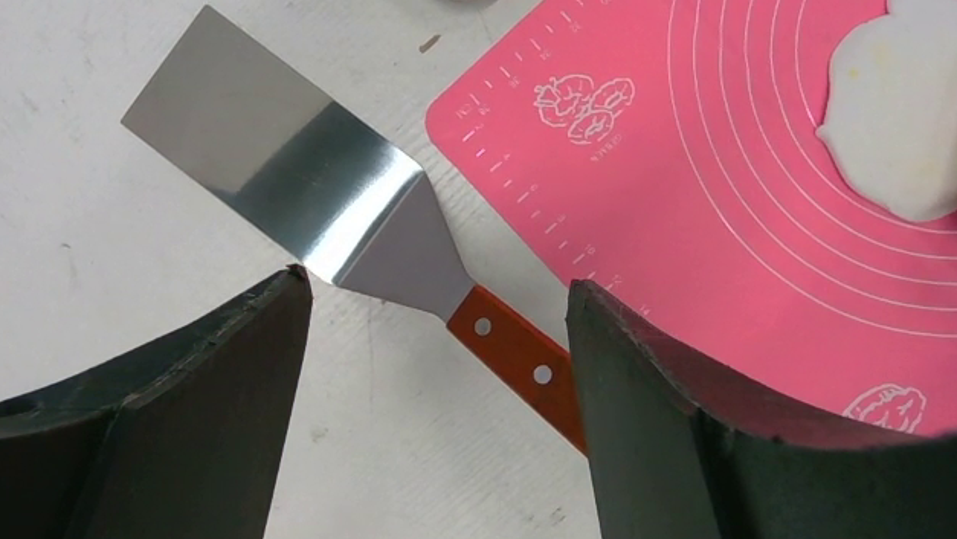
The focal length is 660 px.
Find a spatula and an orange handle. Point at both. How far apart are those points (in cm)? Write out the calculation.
Spatula: at (238, 119), depth ≈ 31.5 cm
Orange handle: at (507, 344), depth ≈ 25.3 cm
Gap across the image ≈ 15.6 cm
Depth gap = 31.5 - 25.3 = 6.2 cm
Total distance = √(gap across the image² + depth gap²) = √(15.6² + 6.2²) = 16.8 cm
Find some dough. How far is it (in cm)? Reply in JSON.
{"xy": [916, 63], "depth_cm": 30.0}
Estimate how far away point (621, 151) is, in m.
0.308
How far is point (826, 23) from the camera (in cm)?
30.4
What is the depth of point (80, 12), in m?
0.318
